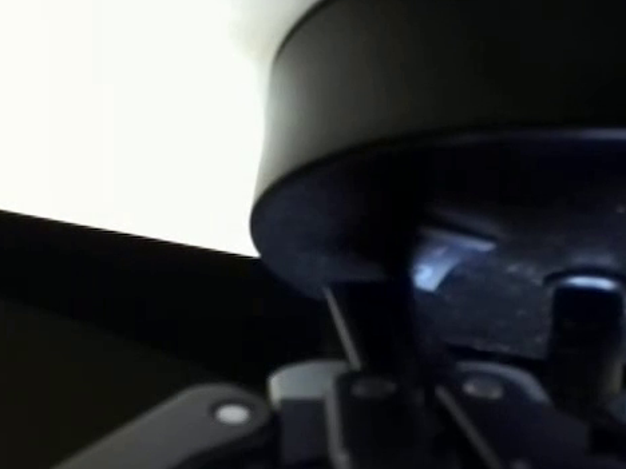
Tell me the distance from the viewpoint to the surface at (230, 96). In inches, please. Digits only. 7
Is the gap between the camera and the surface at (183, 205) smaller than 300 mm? Yep
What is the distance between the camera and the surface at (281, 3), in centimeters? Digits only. 15
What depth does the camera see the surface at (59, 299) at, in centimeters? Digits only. 223
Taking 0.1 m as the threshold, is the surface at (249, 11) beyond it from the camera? Yep
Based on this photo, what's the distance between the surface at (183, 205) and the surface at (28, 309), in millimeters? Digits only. 2147
